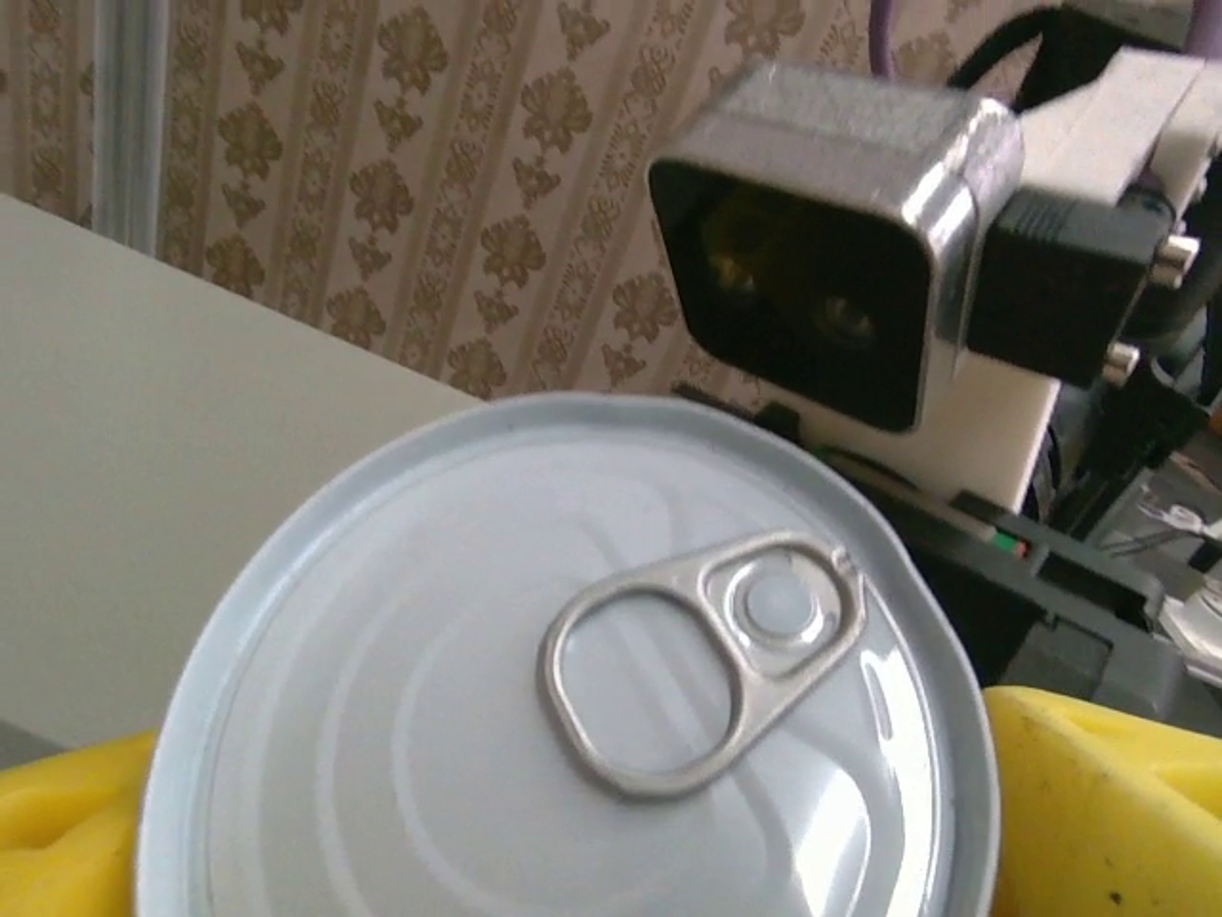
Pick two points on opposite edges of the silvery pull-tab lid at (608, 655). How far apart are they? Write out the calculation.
Physical size ≈ 7.4 cm
Opposite edges: (193, 655), (961, 655)
Size in the image = 961 - 193 = 768 px
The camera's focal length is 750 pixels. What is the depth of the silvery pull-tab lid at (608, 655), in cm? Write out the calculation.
Depth = focal length · physical size / size in the image = 750 · 7.4 / 768 = 7.2 cm
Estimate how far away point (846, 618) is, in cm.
7.4
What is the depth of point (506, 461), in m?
0.082
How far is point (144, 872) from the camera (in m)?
0.061
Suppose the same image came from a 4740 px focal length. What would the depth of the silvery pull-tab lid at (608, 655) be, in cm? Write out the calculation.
Depth = focal length · physical size / size in the image = 4740 · 7.4 / 768 = 45.7 cm
